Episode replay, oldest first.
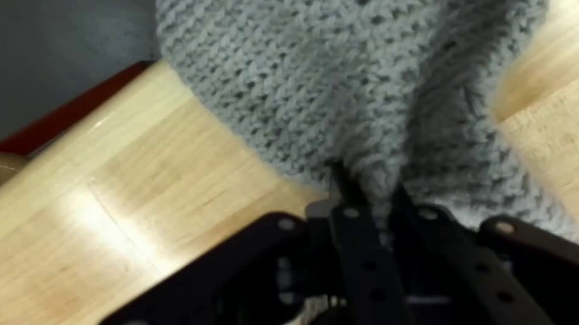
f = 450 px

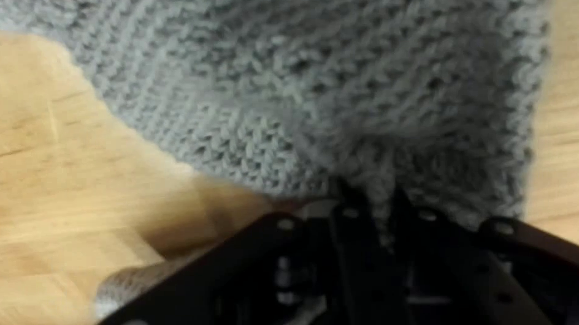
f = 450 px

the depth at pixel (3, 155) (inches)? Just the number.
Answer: 8.1
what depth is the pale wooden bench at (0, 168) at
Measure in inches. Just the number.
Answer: 8.3
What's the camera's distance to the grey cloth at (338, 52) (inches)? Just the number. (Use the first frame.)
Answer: 6.2
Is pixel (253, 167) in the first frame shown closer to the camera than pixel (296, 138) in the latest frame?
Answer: no
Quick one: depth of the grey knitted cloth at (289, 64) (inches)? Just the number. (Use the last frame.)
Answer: 5.4
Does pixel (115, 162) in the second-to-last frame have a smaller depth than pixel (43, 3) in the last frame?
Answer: no
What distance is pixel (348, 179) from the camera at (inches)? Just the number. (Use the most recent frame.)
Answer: 5.9
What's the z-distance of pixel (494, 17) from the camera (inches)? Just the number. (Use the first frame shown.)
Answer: 5.8
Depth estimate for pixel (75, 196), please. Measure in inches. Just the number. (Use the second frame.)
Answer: 8.3
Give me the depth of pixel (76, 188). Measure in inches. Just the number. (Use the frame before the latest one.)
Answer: 8.2
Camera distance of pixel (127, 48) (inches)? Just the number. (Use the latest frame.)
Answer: 5.8
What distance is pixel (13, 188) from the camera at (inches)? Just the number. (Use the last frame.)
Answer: 8.6
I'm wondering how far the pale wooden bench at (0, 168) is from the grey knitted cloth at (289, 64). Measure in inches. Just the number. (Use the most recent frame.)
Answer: 6.3
